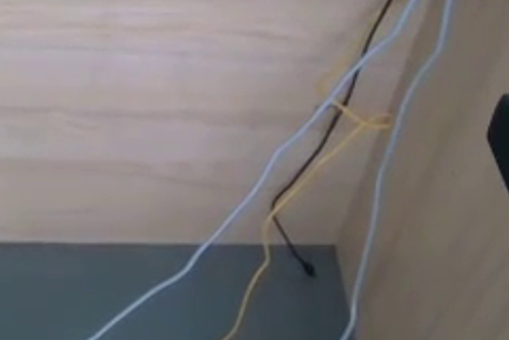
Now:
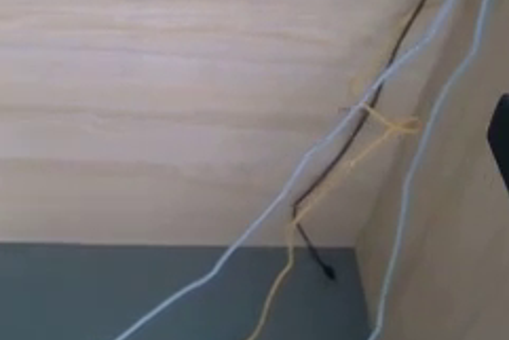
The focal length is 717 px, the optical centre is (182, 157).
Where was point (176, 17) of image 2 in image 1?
[147, 16]
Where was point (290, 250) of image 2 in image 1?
[266, 247]
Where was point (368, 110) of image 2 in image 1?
[340, 107]
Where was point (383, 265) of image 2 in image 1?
[359, 260]
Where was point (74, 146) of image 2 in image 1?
[51, 145]
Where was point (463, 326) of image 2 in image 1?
[434, 320]
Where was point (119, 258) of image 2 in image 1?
[98, 257]
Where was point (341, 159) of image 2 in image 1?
[316, 156]
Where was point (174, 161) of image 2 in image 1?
[150, 159]
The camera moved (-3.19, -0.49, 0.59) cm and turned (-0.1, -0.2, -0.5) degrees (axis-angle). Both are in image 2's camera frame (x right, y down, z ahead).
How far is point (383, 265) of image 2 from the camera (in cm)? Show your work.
Match in image 1: (359, 260)
Lens distortion: small
Without the rotation = (359, 260) rotated by (0.1, 0.2, 0.5) degrees = (361, 260)
Parallax in x = 361 - 383 = -22 px
Pixels from centre = 361 - 182 = 179 px
Depth = (focal length * move right - pixels from centre * move ahead) / parallax = (717 * (-3.19) - 179 * 0.59) / (-22) = (-2287.23 - 105.61) / (-22) = -2392.84 / (-22) = 108.8 cm
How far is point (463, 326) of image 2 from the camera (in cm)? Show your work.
Match in image 1: (434, 320)
Lens distortion: small
Without the rotation = (434, 320) rotated by (0.1, 0.2, 0.5) degrees = (435, 321)
Parallax in x = 435 - 463 = -28 px
Pixels from centre = 435 - 182 = 253 px
Depth = (focal length * move right - pixels from centre * move ahead) / parallax = (717 * (-3.19) - 253 * 0.59) / (-28) = (-2287.23 - 149.27) / (-28) = -2436.5 / (-28) = 87.0 cm
